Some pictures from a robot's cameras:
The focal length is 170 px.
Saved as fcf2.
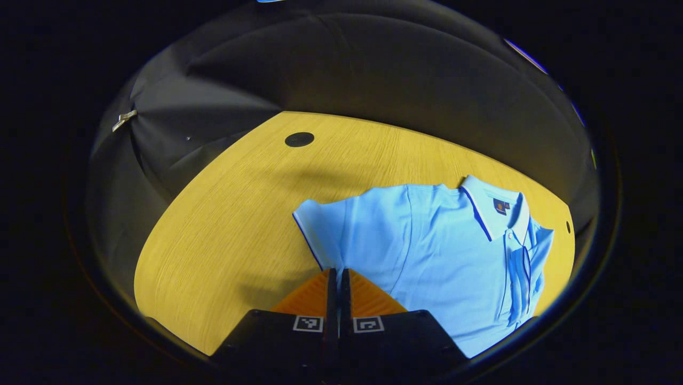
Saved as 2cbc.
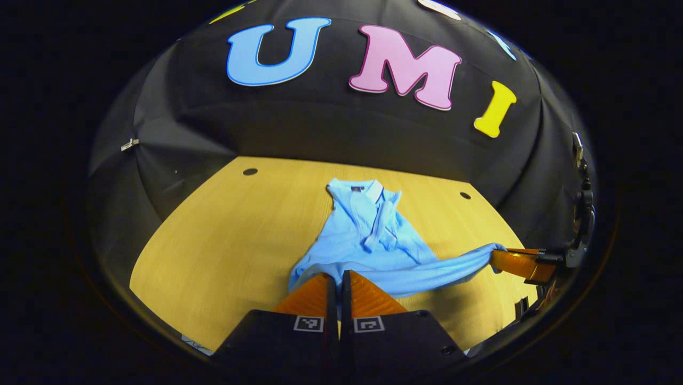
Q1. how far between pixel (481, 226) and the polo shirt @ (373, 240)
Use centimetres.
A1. 38.0 cm

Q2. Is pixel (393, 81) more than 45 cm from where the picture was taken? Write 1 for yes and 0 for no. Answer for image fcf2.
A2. 0

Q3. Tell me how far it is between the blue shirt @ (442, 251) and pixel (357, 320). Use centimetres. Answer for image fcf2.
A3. 13.7 cm

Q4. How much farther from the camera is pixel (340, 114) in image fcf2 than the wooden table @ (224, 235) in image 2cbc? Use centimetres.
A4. 4.6 cm

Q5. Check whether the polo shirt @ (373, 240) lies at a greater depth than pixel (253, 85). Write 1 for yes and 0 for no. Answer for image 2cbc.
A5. 0

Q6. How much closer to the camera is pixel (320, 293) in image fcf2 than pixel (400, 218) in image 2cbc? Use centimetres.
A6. 26.7 cm

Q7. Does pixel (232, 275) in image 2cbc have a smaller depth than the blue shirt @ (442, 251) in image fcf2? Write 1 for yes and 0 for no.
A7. 0

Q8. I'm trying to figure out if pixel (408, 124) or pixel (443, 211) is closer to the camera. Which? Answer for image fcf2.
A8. pixel (443, 211)

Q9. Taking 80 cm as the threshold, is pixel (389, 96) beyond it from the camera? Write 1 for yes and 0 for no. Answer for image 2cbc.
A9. 0

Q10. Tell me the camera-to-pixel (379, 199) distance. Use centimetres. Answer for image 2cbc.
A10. 44.1 cm

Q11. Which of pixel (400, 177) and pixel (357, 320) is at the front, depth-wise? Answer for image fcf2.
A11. pixel (357, 320)

